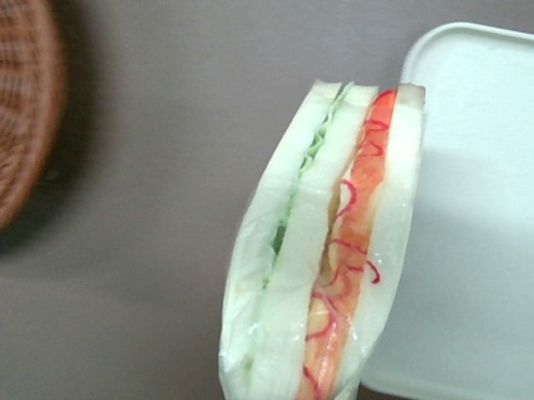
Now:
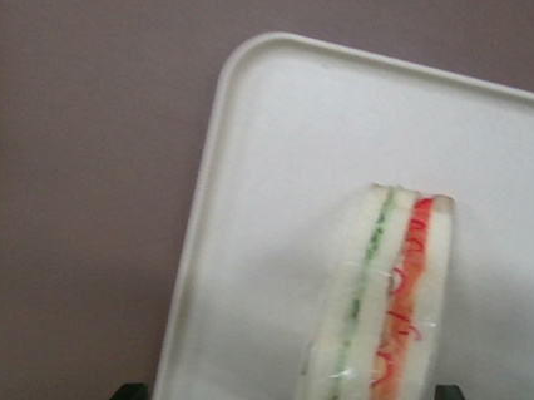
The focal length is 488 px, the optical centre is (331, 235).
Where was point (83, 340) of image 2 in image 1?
hidden
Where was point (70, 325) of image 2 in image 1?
hidden
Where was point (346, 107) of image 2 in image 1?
[512, 82]
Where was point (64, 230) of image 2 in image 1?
hidden
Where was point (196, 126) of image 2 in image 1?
hidden
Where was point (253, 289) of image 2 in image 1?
[429, 241]
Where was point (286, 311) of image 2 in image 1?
[458, 258]
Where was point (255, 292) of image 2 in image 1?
[430, 244]
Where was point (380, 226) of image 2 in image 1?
moved
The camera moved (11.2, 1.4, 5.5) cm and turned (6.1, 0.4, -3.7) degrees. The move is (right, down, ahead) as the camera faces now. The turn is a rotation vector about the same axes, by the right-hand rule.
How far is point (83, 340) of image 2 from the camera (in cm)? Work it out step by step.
Match in image 1: hidden, so can't triangulate
Depth ≈ 31.0 cm
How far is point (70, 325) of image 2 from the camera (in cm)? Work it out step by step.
Match in image 1: hidden, so can't triangulate
Depth ≈ 31.0 cm
